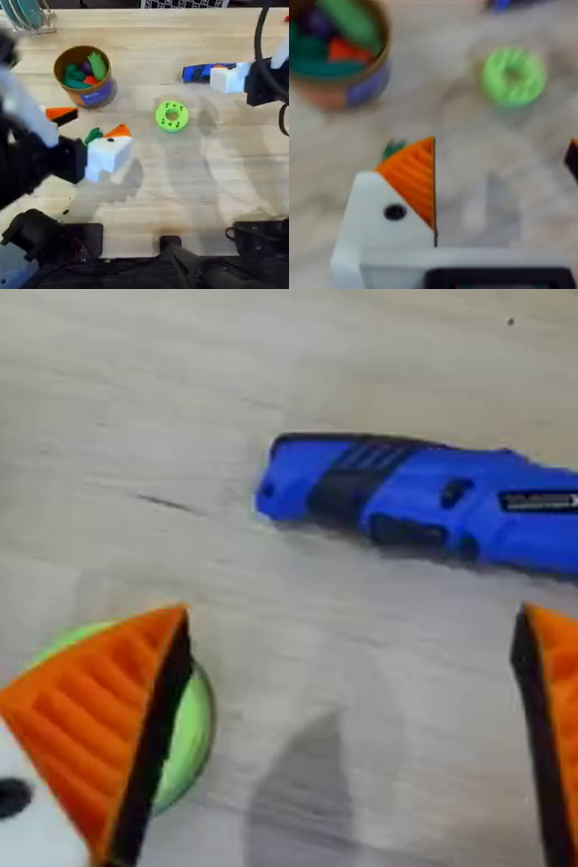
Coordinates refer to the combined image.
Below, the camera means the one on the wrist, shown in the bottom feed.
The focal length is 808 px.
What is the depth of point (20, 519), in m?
0.410
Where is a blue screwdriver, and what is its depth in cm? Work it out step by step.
Location: (491, 501)
Opposite edges: (506, 565), (522, 456)
Apparent size = √((522 − 506)² + (565 − 456)²) = 110 px
Real size ≈ 5.0 cm
Distance = focal length × real size ÷ apparent size = 808 × 5.0 ÷ 110 = 36.7 cm
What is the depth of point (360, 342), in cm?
43.0
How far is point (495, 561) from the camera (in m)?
0.362
